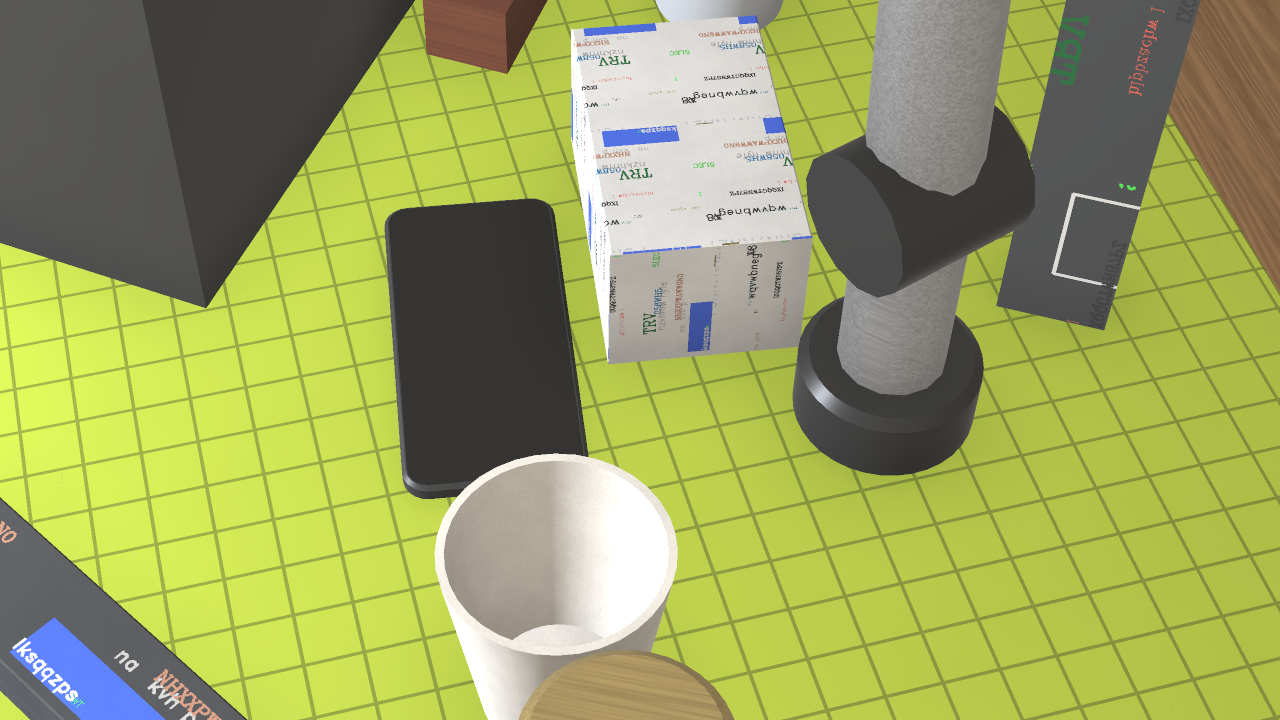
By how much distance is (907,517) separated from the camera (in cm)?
81.9

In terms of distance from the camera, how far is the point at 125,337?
86.7 centimetres

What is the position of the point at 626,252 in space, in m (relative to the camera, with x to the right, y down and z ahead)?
(-0.005, -0.041, 0.813)

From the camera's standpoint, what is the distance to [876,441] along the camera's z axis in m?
0.81

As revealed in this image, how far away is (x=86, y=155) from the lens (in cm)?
83.0

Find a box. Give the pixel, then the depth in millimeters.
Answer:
(687, 190), 834 millimeters

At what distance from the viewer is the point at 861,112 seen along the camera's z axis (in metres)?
0.96

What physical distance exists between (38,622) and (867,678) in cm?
29.3

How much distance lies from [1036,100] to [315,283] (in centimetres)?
33.4

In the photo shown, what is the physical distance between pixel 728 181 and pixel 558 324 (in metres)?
0.09

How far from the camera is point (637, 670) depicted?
63.3cm

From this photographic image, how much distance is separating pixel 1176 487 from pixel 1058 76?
169 mm

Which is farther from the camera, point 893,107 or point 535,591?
point 535,591

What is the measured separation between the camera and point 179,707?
2.371 feet

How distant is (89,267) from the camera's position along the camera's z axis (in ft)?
2.91

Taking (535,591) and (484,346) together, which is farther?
(484,346)

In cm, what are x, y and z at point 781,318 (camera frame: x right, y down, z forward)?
(5.6, -1.7, 85.5)

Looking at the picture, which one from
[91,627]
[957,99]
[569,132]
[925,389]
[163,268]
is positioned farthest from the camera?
[569,132]
